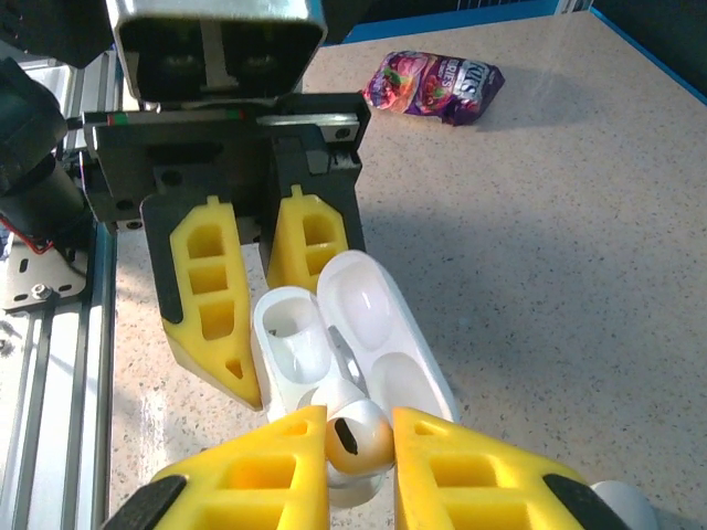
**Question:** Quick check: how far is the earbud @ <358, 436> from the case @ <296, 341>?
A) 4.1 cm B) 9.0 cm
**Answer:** A) 4.1 cm

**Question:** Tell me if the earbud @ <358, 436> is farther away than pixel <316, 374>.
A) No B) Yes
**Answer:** A) No

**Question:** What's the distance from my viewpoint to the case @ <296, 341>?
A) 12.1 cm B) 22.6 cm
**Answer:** A) 12.1 cm

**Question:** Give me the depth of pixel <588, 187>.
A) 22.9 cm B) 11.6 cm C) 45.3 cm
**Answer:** C) 45.3 cm

